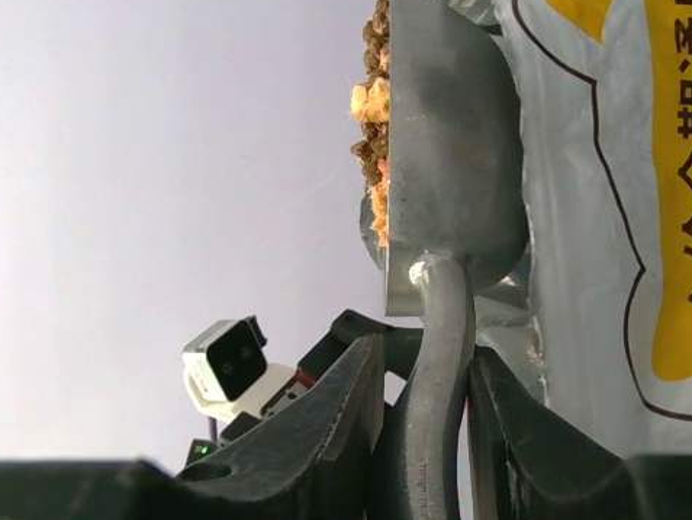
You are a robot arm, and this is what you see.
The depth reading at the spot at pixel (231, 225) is 30.3 inches.
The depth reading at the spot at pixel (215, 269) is 30.5 inches.
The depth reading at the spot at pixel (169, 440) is 31.4 inches.
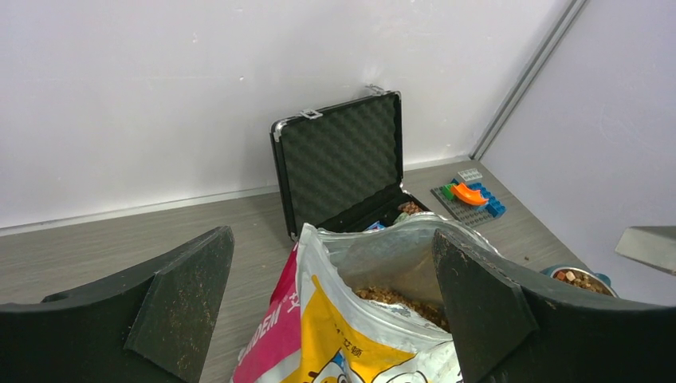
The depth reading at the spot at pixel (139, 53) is 17.7 inches.
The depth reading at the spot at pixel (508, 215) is 33.4 inches.
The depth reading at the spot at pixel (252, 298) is 21.1 inches.
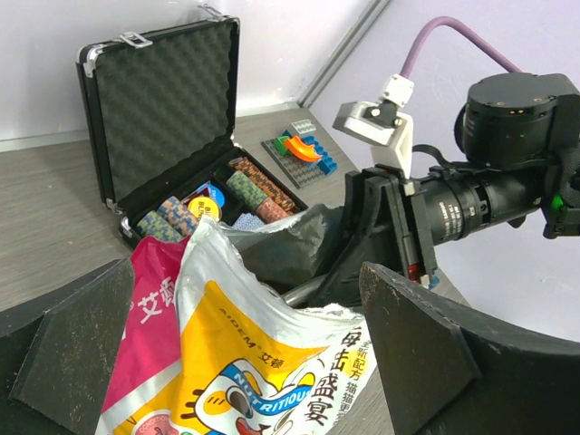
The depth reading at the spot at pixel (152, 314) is 11.6 inches.
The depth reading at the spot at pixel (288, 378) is 10.3 inches.
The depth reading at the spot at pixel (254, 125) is 33.6 inches.
